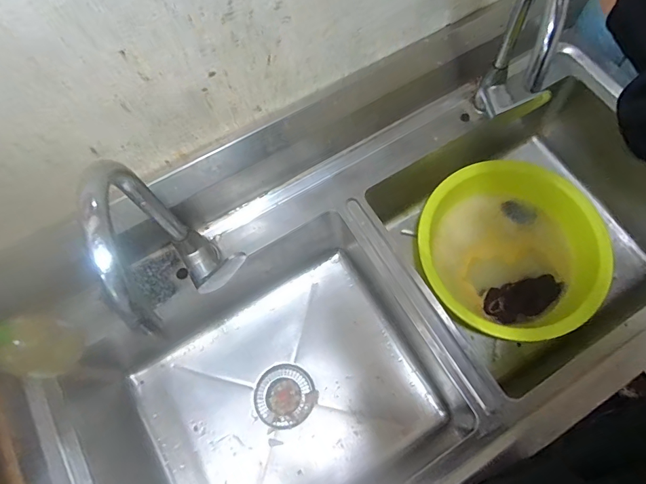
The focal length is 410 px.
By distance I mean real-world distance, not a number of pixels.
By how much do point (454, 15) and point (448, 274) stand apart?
486 mm

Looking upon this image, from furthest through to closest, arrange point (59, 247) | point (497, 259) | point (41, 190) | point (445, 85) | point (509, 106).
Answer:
point (497, 259) > point (445, 85) > point (509, 106) > point (59, 247) > point (41, 190)

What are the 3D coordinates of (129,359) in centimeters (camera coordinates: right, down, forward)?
(-31.0, 19.2, 70.0)

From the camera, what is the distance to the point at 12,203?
534mm

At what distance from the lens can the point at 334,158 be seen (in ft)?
2.599

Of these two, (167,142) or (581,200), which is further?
(581,200)

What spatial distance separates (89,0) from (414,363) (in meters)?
0.717

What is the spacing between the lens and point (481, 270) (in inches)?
34.02

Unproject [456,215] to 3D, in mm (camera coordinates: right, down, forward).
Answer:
(283, -56, 850)

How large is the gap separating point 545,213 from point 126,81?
771mm

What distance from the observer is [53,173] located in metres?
0.538

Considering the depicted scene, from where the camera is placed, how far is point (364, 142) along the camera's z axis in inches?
30.76

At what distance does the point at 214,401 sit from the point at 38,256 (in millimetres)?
407

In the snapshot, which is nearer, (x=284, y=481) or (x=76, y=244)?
(x=76, y=244)

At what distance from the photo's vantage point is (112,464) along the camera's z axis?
0.643 meters

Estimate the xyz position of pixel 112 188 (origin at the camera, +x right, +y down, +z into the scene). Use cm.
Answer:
(-29.1, -7.6, 60.6)

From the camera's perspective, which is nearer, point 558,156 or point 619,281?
point 619,281

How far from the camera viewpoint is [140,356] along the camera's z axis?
0.712 m

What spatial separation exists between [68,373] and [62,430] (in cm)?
8.1

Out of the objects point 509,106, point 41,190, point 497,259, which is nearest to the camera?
point 41,190

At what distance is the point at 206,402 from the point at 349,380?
11.09 inches

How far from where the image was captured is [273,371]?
33.42 inches

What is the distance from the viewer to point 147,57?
0.469 meters
